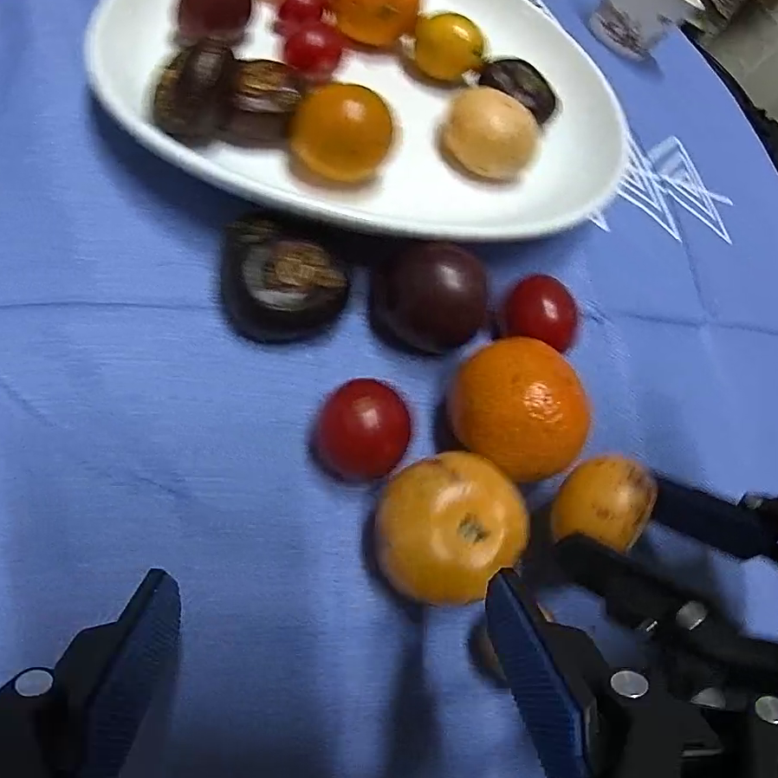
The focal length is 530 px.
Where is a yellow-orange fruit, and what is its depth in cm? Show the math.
Pixel: (451, 528)
Edges: (393, 587), (499, 469)
Size in the image = √((499 - 393)² + (587 - 469)²) = 159 px
Actual size ≈ 4.5 cm
Depth = focal length · actual size / size in the image = 530 · 4.5 / 159 = 15.0 cm
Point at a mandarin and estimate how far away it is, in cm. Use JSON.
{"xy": [519, 406], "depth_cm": 14.8}
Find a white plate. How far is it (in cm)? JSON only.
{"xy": [584, 136], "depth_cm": 21.7}
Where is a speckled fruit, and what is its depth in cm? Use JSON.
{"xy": [603, 502], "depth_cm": 14.4}
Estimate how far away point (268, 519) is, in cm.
16.3
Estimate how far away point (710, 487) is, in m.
0.20
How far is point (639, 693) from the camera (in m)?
0.07
